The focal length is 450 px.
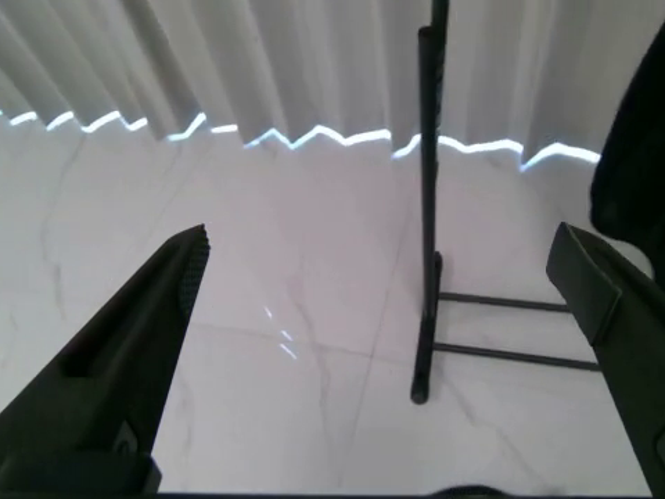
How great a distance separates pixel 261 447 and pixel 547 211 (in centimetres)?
98.5

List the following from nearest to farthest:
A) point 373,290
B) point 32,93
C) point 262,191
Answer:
point 373,290 < point 262,191 < point 32,93

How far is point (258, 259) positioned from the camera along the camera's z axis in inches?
51.59

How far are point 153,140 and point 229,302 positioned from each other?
823 millimetres

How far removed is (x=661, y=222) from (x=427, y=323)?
20.82 inches

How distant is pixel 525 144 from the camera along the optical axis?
1359 mm

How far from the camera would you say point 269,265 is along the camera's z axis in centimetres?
129.5

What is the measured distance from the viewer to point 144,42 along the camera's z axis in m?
1.432

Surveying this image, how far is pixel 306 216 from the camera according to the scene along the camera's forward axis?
138.2 cm

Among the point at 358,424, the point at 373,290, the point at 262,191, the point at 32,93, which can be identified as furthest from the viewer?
the point at 32,93

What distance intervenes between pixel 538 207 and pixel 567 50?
1.362 feet

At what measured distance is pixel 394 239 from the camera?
128.9cm

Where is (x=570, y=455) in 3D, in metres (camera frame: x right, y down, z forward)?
(0.486, 0.422, 0.902)

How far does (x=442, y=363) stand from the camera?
1052mm

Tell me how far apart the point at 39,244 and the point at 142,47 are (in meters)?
0.713

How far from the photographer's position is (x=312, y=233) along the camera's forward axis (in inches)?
52.85

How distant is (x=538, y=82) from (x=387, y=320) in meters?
0.769

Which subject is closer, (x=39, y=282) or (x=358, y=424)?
(x=358, y=424)

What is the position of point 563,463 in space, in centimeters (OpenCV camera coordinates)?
(46.8, 43.5, 89.5)

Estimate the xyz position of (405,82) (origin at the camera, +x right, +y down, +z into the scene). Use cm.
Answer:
(21.7, -49.6, 133.5)

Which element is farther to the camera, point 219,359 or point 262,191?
point 262,191

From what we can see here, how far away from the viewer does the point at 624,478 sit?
863 mm
